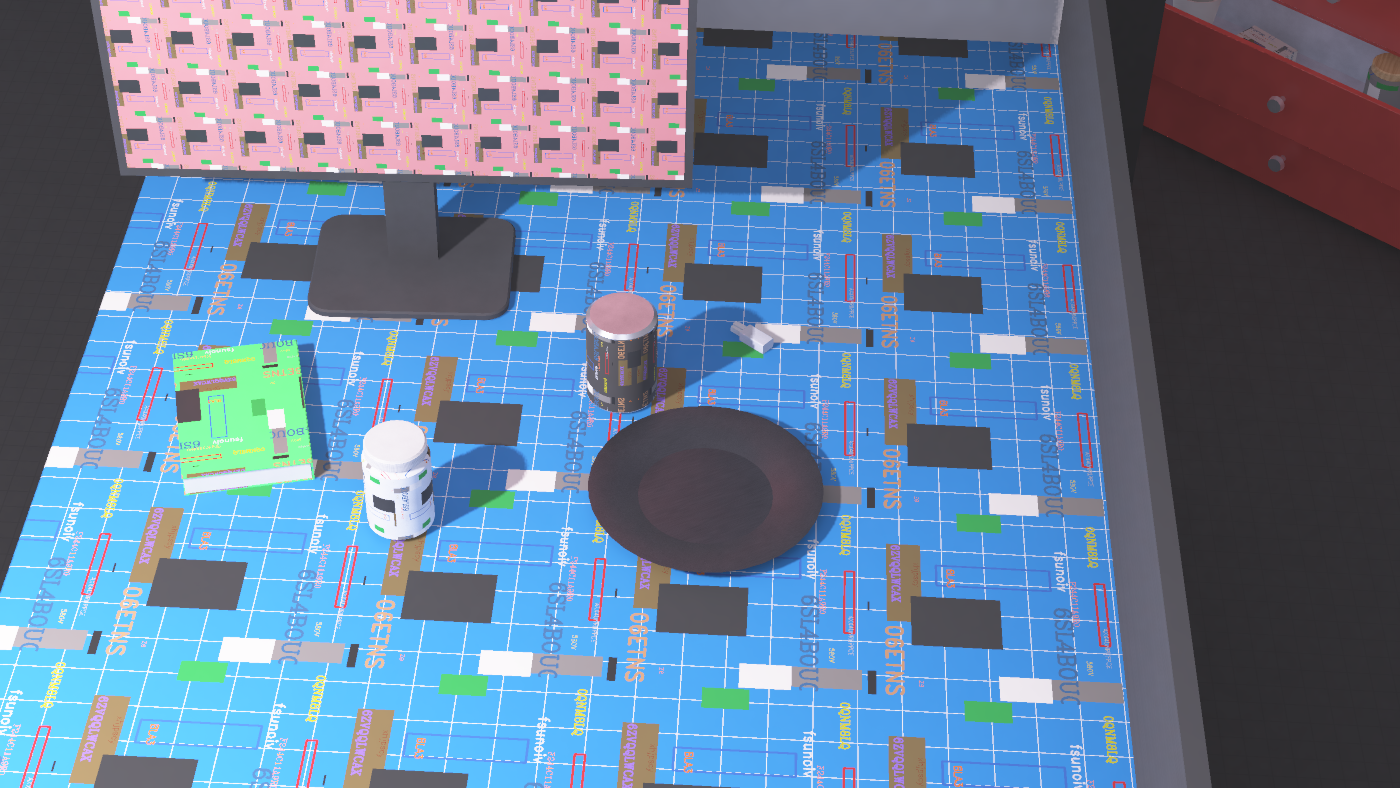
Prompt: What is the true 3D distance from the jar at (398, 480) to the monitor at (405, 119), in meters? Roughly is fine. Return JSON.
Response: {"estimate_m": 0.4}

Prompt: Does a 0.1m opening suffice to grasp the jar at (398, 480) across its width? Return JSON.
Response: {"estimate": true}

Prompt: I want to know how far the plug at (753, 337) is from the camera. Use meters. Roughly is fine. Return JSON.
Response: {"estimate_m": 2.6}

Prompt: The book at (241, 417) less wide than 0.19m? Return JSON.
Response: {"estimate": true}

Prompt: how far between the plug at (753, 337) and the book at (241, 417)
Use meters. Roughly is fine. Return JSON.
Response: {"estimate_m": 0.5}

